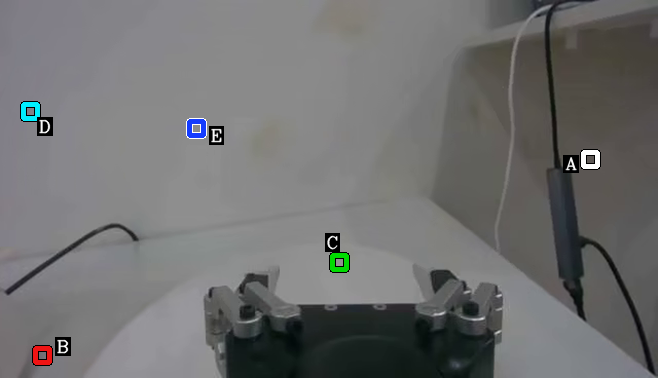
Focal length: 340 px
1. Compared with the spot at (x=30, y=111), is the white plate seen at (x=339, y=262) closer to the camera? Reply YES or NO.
YES.
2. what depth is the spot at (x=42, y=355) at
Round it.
13 inches.
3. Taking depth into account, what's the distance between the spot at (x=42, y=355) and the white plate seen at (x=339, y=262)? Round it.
13 inches.
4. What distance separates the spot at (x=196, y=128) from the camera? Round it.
22 inches.
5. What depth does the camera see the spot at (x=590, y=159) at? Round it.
26 inches.
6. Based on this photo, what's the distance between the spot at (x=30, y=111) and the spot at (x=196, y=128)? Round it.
10 inches.
